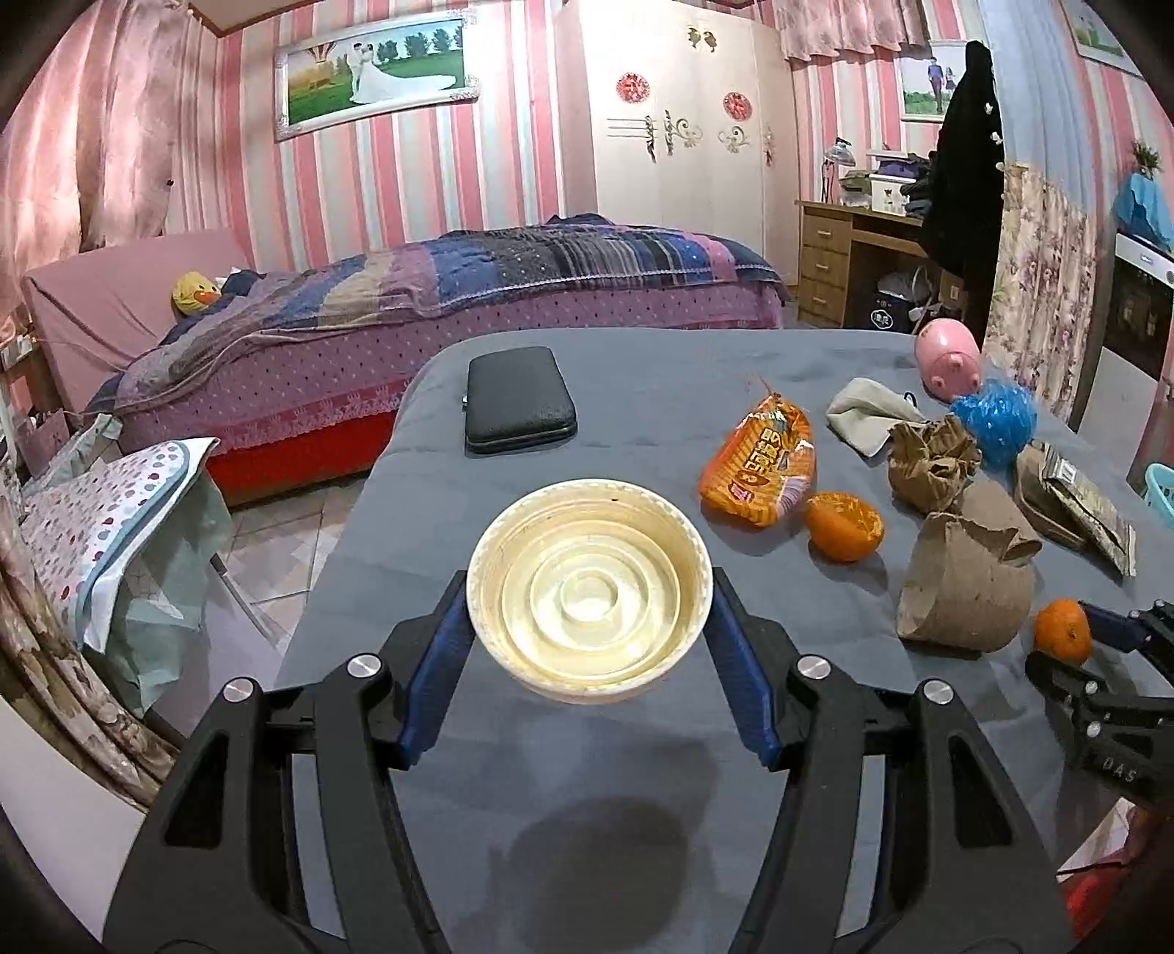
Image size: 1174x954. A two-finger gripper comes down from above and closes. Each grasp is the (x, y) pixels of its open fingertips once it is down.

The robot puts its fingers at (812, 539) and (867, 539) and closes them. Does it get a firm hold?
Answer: No

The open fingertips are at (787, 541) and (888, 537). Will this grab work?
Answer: Yes

